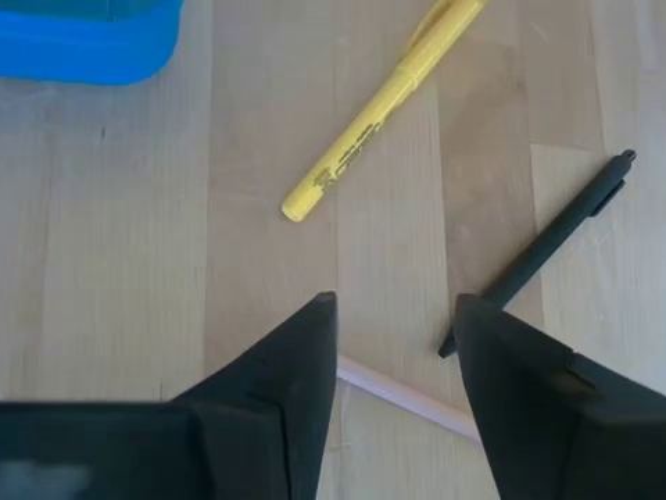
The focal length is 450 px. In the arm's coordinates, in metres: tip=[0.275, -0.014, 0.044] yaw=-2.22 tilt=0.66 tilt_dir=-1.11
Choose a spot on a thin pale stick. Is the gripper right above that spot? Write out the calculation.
Thin pale stick: pixel (407, 396)
Going straight down, the gripper lands at: (328, 336)
Gap right in the picture ≈ 0.030 m
Gap up in the picture ≈ -0.021 m
Picture right, in the arm's axes = (cos(yaw), sin(yaw)) = (cos(-2.22), sin(-2.22)) = (-0.605, -0.797)
Picture up, in the arm's axes = (-sin(yaw), cos(yaw)) = (0.797, -0.605)
Move = gap right * picture right + gap up * picture up = 0.030 * (-0.605, -0.797) + (-0.021) * (0.797, -0.605) = (-0.035, -0.011) m
Target = tip + move = (0.275, -0.014) + (-0.035, -0.011) = (0.240, -0.025) m
Length of the move = sqrt((-0.035)^2 + (-0.011)^2) = 0.037 m
Lined up (within 0.02 m)? 0.037 >= 0.02, so no
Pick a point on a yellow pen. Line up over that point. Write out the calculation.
Yellow pen: pixel (379, 117)
Going straight down, the gripper lands at: (328, 336)
Gap right in the picture ≈ 0.015 m
Gap up in the picture ≈ 0.081 m
Picture right, in the arm's axes = (cos(yaw), sin(yaw)) = (cos(-2.22), sin(-2.22)) = (-0.605, -0.797)
Picture up, in the arm's axes = (-sin(yaw), cos(yaw)) = (0.797, -0.605)
Move = gap right * picture right + gap up * picture up = 0.015 * (-0.605, -0.797) + 0.081 * (0.797, -0.605) = (0.055, -0.061) m
Target = tip + move = (0.275, -0.014) + (0.055, -0.061) = (0.330, -0.075) m
Length of the move = sqrt(0.055^2 + (-0.061)^2) = 0.082 m
Lined up before the move (within 0.02 m)? 0.082 >= 0.02, so no
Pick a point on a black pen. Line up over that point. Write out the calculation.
Black pen: pixel (539, 257)
Going straight down, the gripper lands at: (328, 336)
Gap right in the picture ≈ 0.090 m
Gap up in the picture ≈ 0.035 m
Picture right, in the arm's axes = (cos(yaw), sin(yaw)) = (cos(-2.22), sin(-2.22)) = (-0.605, -0.797)
Picture up, in the arm's axes = (-sin(yaw), cos(yaw)) = (0.797, -0.605)
Move = gap right * picture right + gap up * picture up = 0.090 * (-0.605, -0.797) + 0.035 * (0.797, -0.605) = (-0.027, -0.093) m
Target = tip + move = (0.275, -0.014) + (-0.027, -0.093) = (0.248, -0.107) m
Length of the move = sqrt((-0.027)^2 + (-0.093)^2) = 0.097 m
Lined up before the move (within 0.02 m)? 0.097 >= 0.02, so no
